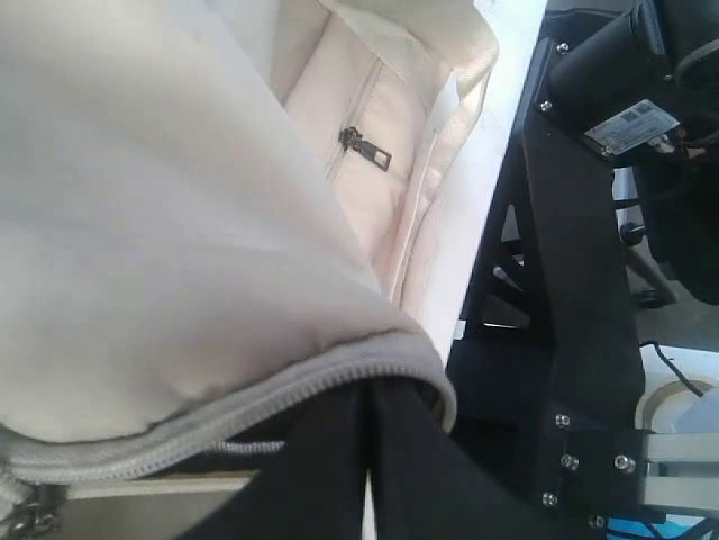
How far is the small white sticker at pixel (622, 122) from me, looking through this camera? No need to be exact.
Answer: Roughly 18 in.
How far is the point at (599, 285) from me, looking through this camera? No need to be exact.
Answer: Roughly 21 in.
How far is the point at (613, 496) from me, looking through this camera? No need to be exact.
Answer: Roughly 13 in.
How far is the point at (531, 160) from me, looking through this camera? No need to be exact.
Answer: Roughly 18 in.
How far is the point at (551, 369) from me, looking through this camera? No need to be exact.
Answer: Roughly 21 in.
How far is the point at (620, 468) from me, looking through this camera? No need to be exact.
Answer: Roughly 13 in.
